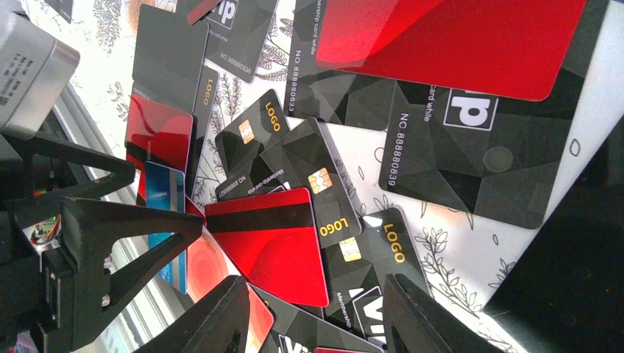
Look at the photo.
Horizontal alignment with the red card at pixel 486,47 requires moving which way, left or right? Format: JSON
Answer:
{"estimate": "right"}
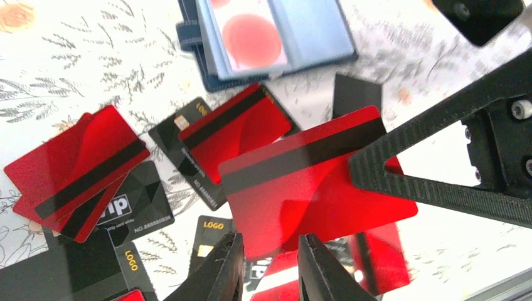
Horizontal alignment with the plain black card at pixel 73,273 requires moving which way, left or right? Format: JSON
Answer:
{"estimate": "left"}
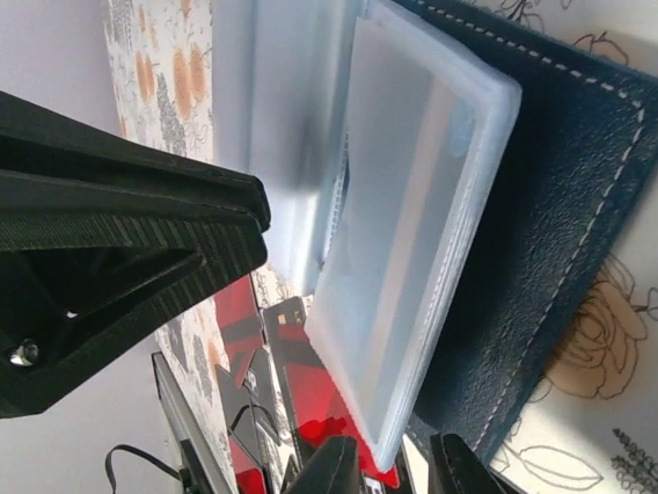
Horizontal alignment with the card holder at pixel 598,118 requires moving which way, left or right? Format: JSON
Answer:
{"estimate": "right"}
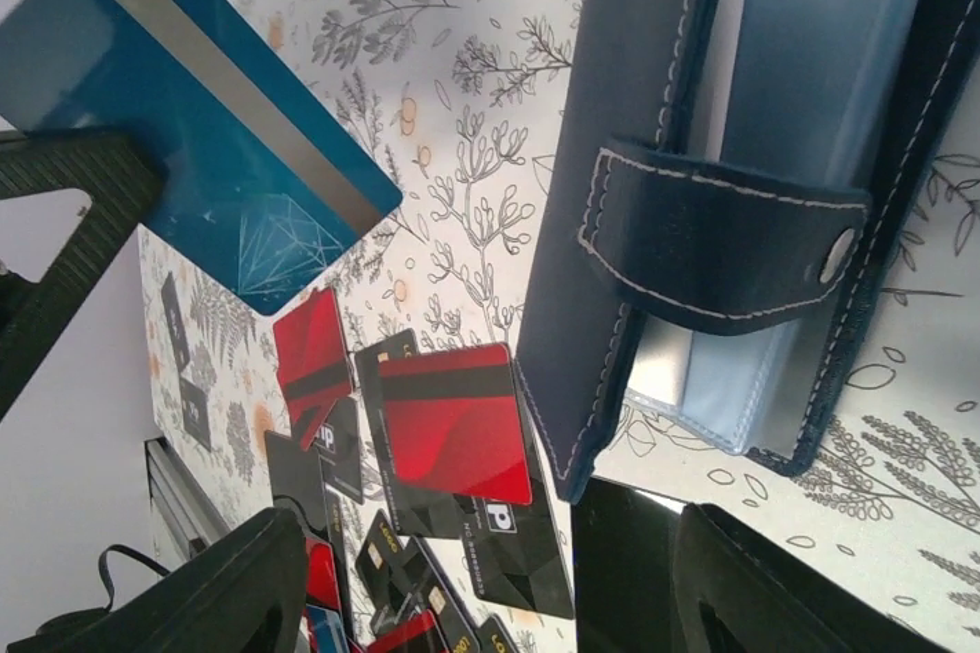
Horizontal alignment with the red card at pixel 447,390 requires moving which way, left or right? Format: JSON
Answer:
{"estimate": "left"}
